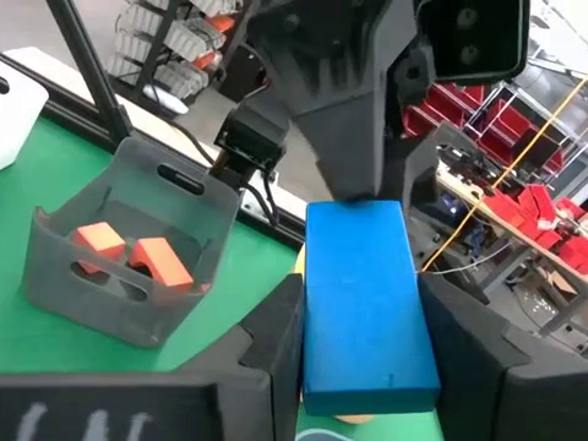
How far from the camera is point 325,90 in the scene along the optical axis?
127 mm

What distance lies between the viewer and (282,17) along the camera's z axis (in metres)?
0.13

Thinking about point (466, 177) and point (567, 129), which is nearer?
point (466, 177)

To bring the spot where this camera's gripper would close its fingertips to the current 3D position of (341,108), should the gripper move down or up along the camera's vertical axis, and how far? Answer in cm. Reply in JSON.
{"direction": "up", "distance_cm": 5.5}

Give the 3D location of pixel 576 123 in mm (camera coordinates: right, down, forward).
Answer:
(2937, -1013, 3919)

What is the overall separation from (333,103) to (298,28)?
0.03 metres

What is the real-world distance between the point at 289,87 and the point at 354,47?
0.02 meters

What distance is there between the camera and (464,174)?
95.61 inches

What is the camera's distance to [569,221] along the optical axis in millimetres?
2478

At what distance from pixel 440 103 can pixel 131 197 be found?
12.266 ft

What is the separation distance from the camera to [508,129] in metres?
3.64

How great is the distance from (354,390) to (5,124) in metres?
0.38

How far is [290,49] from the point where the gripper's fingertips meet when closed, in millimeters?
81

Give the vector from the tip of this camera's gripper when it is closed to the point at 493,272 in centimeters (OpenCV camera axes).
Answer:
(147.3, 37.1, 275.6)

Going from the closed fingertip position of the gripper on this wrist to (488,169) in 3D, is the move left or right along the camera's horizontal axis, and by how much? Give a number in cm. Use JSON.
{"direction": "right", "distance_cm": 122.3}

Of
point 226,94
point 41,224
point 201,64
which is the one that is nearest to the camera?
point 41,224

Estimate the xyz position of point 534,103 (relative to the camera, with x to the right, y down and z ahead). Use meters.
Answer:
(2.386, -1.159, 3.764)

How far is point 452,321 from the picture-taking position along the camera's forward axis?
7.5cm

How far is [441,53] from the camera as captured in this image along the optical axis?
0.18 m

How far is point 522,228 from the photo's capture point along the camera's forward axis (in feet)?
7.67

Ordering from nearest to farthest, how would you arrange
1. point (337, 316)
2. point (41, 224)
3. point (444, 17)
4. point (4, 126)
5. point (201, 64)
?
point (337, 316) → point (444, 17) → point (41, 224) → point (4, 126) → point (201, 64)

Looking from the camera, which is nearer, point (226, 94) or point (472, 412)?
point (472, 412)

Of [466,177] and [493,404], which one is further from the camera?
[466,177]

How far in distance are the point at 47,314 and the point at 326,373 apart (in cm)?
29.8

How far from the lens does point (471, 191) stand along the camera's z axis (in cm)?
231.4

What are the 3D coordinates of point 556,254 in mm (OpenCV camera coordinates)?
(1672, 214, 2404)

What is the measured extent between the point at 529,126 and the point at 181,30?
322.3 centimetres
